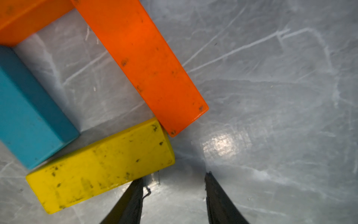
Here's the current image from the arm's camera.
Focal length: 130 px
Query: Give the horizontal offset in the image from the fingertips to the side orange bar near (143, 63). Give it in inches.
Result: 0.8 in to the left.
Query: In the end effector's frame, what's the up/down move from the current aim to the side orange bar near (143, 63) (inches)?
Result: 3.0 in up.
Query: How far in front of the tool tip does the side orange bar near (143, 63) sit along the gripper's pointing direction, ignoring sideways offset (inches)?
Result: 0.5 in.
